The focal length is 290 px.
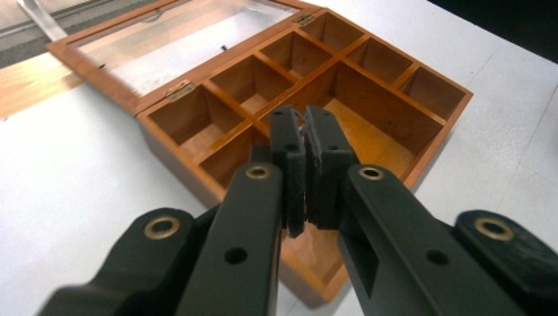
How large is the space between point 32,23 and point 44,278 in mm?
1636

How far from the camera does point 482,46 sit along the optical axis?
439 mm

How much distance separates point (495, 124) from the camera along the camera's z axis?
0.345 meters

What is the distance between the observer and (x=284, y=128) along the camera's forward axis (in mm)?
103

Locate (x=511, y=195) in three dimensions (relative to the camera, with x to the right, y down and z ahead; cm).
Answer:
(23.6, 3.8, 28.8)

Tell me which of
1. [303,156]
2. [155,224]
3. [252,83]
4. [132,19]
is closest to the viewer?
[155,224]

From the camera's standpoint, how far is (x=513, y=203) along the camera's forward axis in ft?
0.930

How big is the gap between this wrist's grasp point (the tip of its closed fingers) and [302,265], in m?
0.097

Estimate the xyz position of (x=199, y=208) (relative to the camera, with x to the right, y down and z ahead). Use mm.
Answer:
(-67, 42, 239)

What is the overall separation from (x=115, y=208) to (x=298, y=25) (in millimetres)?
259

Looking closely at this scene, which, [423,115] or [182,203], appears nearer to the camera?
[182,203]

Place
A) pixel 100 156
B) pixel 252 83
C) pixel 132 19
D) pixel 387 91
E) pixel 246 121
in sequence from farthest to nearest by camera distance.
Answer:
pixel 132 19 → pixel 252 83 → pixel 387 91 → pixel 100 156 → pixel 246 121

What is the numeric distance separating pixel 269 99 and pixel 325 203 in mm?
235

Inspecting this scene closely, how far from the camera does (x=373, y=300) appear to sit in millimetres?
69

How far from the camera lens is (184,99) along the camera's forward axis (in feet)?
0.806

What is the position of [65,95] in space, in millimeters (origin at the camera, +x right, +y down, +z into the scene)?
(-218, -64, 288)

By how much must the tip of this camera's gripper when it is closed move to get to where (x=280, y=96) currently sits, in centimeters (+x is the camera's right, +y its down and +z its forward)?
(-0.3, -5.0, 14.6)

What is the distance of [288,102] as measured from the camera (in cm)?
26.0

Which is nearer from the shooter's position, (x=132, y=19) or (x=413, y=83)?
(x=413, y=83)

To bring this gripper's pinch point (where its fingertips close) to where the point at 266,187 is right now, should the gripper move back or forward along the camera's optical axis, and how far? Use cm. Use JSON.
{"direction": "back", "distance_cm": 3.3}

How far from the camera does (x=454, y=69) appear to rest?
398 mm

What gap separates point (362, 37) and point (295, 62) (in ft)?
0.263

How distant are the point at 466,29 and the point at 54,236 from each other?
599mm

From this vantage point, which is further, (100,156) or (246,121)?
(100,156)

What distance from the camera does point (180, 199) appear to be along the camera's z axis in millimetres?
242

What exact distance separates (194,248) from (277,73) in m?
0.232

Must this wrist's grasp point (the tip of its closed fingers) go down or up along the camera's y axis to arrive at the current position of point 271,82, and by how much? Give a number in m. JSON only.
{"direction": "up", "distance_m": 0.072}
